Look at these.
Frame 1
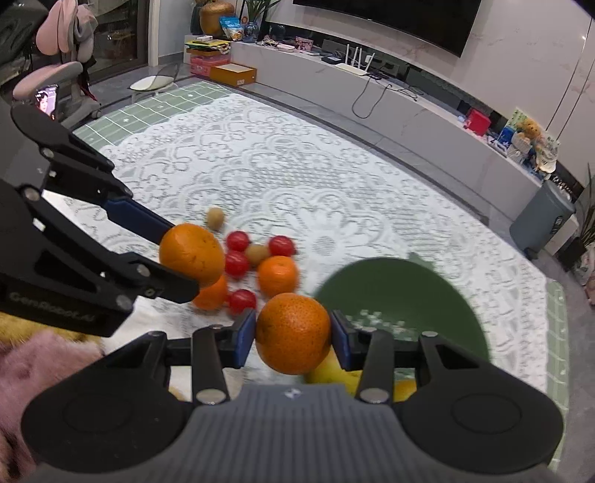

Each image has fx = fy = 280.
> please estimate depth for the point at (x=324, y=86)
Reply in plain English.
Maybe 1597 mm.
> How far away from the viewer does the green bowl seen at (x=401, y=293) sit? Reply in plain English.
About 285 mm.
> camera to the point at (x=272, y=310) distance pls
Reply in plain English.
Depth: 136 mm.
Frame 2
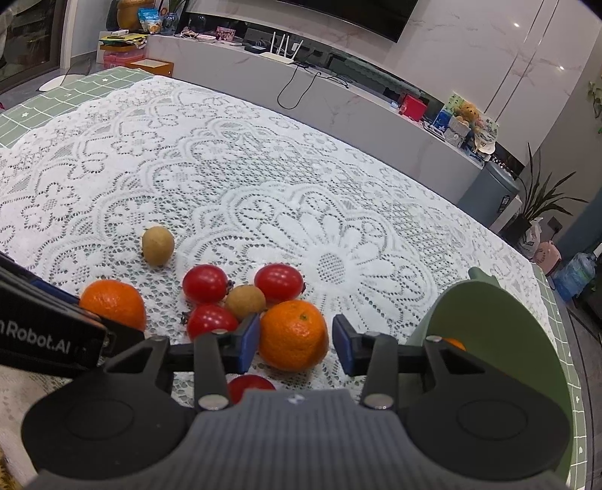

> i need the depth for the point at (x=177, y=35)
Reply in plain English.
Estimated at 1398 mm.
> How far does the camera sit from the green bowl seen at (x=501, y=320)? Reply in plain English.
Looks like 189 mm.
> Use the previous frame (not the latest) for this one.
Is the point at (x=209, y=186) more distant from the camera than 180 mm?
yes
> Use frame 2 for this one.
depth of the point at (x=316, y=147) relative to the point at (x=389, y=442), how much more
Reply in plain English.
Around 376 mm, I think.
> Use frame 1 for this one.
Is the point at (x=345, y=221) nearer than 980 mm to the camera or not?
yes
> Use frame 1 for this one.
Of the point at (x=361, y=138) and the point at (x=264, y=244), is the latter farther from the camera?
no
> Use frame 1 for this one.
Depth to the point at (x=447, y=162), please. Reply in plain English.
That's 1438 mm.
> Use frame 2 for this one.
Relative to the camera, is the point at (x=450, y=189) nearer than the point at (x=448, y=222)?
no
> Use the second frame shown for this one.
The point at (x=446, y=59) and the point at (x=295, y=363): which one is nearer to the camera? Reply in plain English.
The point at (x=295, y=363) is closest.
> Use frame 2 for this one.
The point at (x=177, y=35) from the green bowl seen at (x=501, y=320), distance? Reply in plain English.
Around 2237 mm, point to point.
